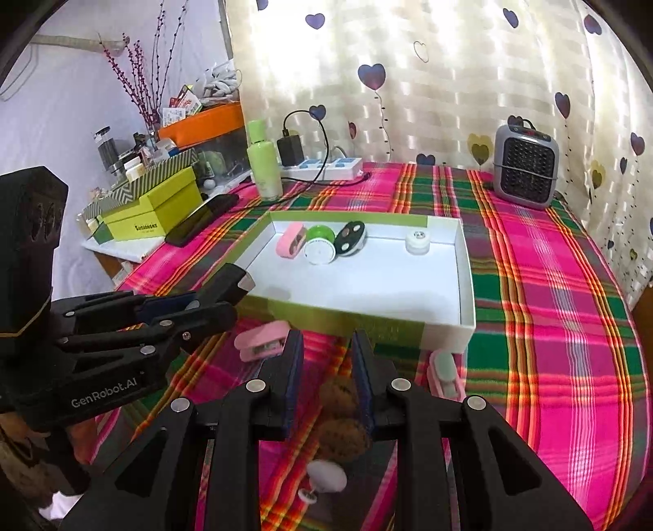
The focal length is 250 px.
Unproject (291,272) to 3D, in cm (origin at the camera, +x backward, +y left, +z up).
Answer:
(-27.5, 3.7, 0.2)

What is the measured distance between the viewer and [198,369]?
7.68 inches

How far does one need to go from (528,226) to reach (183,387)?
0.464 meters

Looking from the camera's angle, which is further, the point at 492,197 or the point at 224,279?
the point at 492,197

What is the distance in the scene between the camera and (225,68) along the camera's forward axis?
0.452 m

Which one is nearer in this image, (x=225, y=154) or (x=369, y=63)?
(x=369, y=63)

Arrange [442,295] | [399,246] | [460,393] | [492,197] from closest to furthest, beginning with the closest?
[460,393] < [442,295] < [399,246] < [492,197]

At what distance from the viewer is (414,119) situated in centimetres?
45.0

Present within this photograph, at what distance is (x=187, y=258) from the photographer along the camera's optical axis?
343 mm

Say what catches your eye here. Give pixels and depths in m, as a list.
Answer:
- brown plush toy (341, 433): 0.122 m
- white knob (327, 478): 0.105 m

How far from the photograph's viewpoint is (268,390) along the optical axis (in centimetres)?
7.6

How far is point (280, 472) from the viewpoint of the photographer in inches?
4.91

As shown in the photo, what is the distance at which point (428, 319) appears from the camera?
0.651ft

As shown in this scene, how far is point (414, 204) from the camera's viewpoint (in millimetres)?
351

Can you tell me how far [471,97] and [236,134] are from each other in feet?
1.927

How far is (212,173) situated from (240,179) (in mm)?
82

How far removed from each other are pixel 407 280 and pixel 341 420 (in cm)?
15.1

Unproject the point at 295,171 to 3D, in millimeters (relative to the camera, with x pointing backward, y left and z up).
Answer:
(-493, 61, 215)
